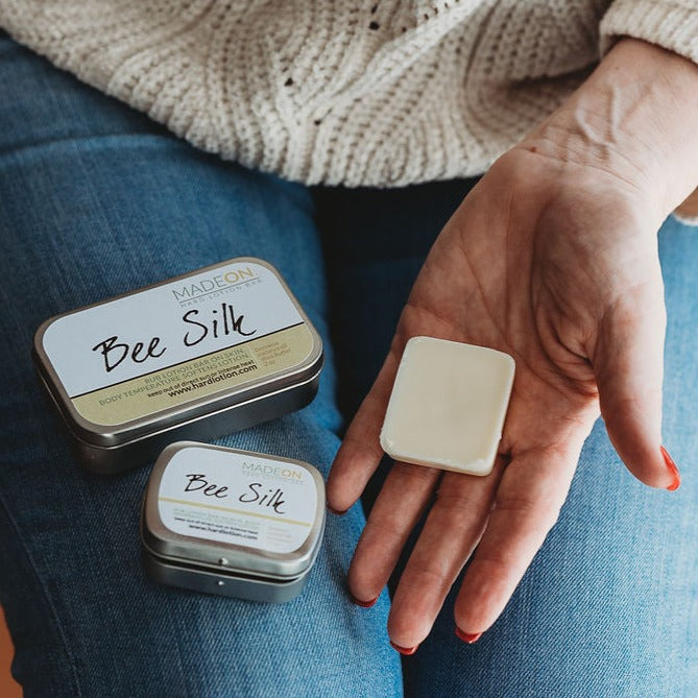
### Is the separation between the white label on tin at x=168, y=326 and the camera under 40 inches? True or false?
true

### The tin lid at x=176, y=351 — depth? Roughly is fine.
18 inches

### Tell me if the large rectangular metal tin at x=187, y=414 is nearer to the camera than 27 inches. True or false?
true

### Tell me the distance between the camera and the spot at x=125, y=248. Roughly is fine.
19 inches

